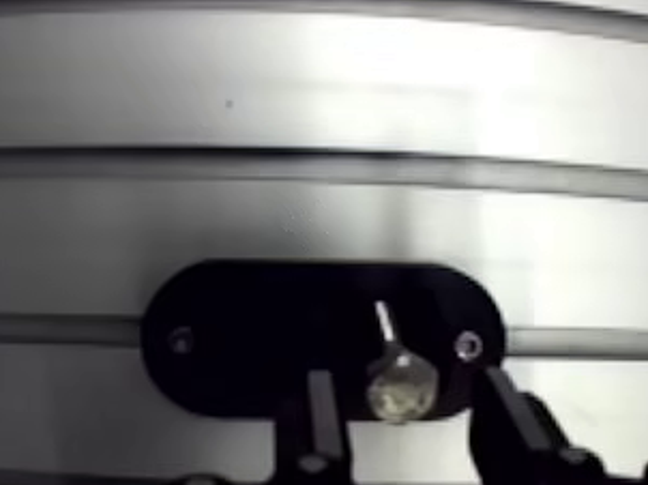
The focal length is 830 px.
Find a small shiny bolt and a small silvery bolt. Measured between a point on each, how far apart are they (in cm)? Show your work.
Small shiny bolt: pixel (466, 344), depth ≈ 23.2 cm
Small silvery bolt: pixel (402, 391), depth ≈ 18.8 cm
Offset in the image plane ≈ 2.8 cm
Depth offset = 23.2 − 18.8 = 4.4 cm
Total distance = √(offset in the image plane² + depth offset²) = √(2.8² + 4.4²) = 5.2 cm
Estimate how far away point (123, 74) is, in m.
0.229
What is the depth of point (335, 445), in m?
0.146
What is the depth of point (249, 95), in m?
0.230
